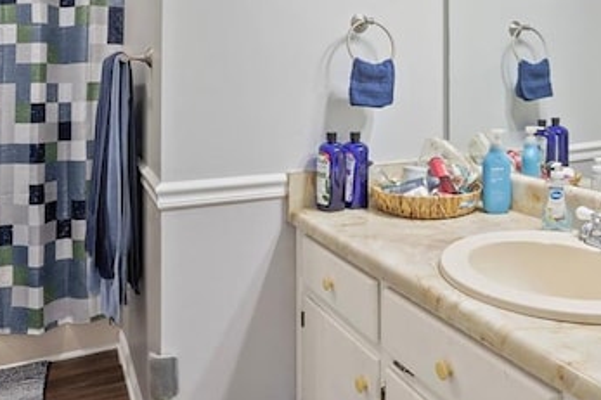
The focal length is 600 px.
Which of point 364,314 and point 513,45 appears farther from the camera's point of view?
point 513,45

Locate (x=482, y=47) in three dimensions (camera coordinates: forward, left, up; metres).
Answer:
(1.84, -0.58, 0.49)

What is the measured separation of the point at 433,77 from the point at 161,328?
113 centimetres

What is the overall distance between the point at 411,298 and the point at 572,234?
0.49m

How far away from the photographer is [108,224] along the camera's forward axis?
1946 millimetres

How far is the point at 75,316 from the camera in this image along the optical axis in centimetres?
279

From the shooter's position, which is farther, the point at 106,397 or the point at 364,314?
the point at 106,397

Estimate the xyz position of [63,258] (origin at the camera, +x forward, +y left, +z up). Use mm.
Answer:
(2736, 1014, -247)

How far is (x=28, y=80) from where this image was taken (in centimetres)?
255

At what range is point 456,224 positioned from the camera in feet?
5.22

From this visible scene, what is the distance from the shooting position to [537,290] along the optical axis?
1.33 meters

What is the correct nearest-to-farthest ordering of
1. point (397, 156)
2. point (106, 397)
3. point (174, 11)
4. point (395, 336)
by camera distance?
point (395, 336) < point (174, 11) < point (397, 156) < point (106, 397)

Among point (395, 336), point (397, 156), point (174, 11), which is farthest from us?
point (397, 156)

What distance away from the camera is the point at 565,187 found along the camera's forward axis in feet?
5.00

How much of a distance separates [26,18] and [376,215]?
1742mm

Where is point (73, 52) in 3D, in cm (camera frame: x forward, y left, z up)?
(258, 94, 62)

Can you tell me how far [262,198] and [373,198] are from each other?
0.32 meters

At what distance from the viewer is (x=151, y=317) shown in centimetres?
185

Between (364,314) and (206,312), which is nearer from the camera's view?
(364,314)

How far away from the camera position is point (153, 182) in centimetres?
174

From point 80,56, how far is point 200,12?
1.18 meters

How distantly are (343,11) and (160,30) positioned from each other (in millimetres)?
540

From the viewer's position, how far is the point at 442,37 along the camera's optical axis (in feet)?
6.30
